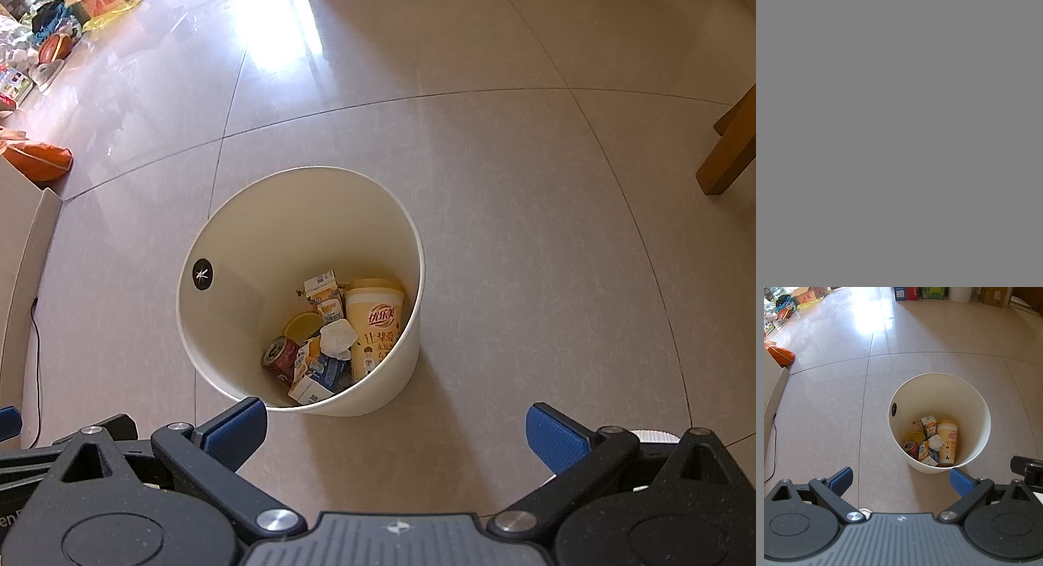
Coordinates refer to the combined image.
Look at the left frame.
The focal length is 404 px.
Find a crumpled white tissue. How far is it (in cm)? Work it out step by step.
Pixel: (338, 337)
Endpoints: (332, 358), (343, 318)
Span in pixels = sqrt((343 - 332)^2 + (358 - 318)^2) = 41 px
True span: about 4.9 cm
Depth = focal length * true span / span in pixels = 404 * 4.9 / 41 = 48.3 cm
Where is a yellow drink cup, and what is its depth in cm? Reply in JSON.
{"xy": [377, 327], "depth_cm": 47.9}
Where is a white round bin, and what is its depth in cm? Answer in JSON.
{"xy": [239, 231], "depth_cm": 41.1}
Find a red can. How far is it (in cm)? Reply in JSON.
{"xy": [280, 356], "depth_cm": 46.7}
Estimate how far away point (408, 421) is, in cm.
55.2
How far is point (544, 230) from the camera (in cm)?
63.9
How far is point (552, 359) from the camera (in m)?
0.565
